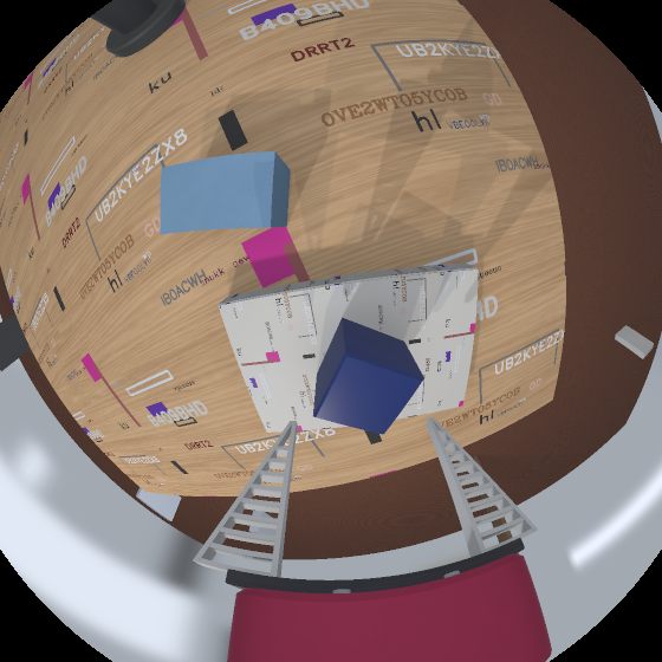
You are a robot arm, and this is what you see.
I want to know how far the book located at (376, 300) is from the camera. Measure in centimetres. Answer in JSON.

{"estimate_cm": 15.5}

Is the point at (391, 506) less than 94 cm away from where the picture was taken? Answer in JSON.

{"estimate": false}

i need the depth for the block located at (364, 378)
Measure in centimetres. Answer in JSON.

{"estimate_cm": 12.3}

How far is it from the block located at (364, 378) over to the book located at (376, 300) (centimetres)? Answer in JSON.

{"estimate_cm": 5.5}

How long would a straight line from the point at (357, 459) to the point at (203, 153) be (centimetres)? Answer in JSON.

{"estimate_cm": 32.4}

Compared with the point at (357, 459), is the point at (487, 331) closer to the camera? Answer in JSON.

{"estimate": true}

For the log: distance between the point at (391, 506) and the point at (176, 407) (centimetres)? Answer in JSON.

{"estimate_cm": 260.8}

